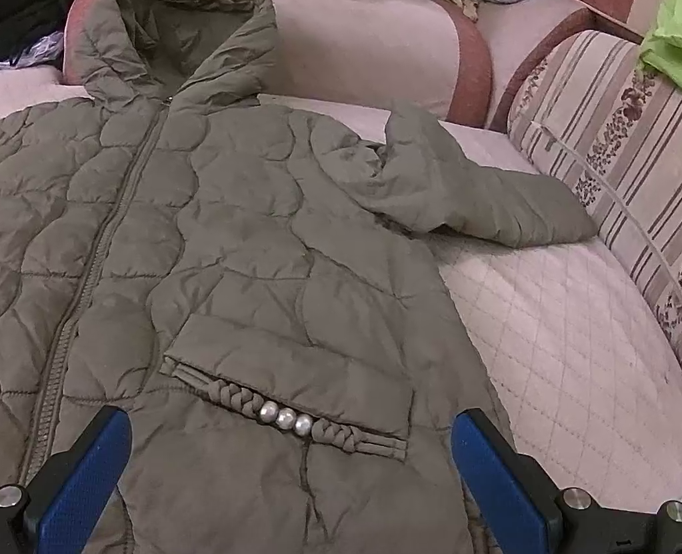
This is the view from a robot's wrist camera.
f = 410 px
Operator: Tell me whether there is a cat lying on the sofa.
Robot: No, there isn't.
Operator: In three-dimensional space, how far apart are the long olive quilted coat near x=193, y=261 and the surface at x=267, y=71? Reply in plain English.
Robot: A string stretched from the long olive quilted coat near x=193, y=261 to the surface at x=267, y=71 would measure 35.4 cm.
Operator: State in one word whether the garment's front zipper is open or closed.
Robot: Closed
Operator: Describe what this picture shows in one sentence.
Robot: A grey-olive quilted jacket with a zipper lies spread out on a pale quilted sofa cover, with cushions behind it and blue-padded gripper fingers at the bottom of the view.
